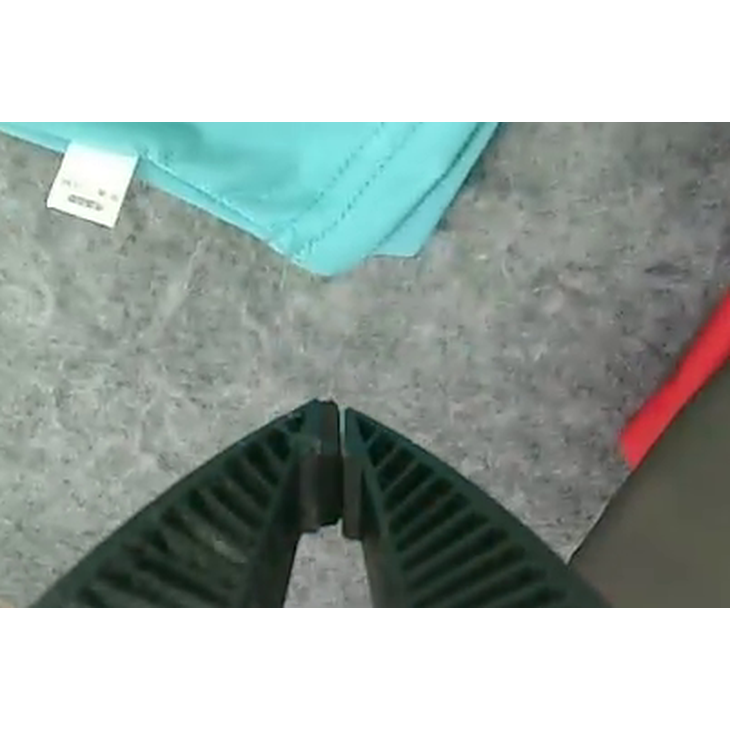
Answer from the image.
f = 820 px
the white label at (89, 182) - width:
16 mm.
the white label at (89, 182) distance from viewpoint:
189 mm.
